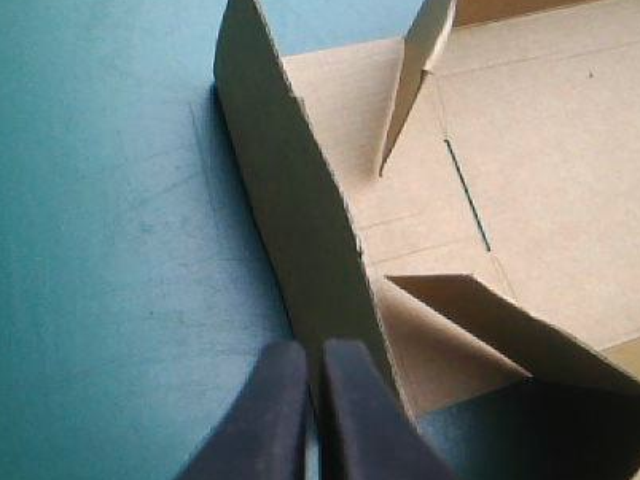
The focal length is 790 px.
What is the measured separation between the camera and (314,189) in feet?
0.88

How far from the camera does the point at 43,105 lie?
35.0 centimetres

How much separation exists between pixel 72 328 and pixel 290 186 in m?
0.11

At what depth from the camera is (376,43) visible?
38.5 cm

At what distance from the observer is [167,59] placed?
1.204 feet

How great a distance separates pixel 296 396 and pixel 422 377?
0.26 metres

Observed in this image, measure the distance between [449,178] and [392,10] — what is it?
0.10 metres

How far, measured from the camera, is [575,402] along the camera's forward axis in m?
0.36

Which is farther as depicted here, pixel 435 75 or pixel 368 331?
pixel 435 75

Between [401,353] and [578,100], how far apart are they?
0.16 m

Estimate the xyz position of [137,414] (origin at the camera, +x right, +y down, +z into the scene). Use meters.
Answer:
(-0.074, 0.070, 0.324)

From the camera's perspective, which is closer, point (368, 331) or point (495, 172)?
point (368, 331)

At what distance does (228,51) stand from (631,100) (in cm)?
20.7

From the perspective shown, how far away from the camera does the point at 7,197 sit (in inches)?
13.24

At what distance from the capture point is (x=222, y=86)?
0.35 m

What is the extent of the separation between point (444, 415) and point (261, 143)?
0.465 ft

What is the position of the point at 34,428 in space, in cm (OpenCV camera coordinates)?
(-11.2, 7.4, 31.6)

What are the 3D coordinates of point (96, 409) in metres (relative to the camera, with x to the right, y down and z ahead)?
(-0.090, 0.068, 0.322)

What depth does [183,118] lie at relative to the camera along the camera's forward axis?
0.36 metres

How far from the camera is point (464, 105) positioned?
380 mm
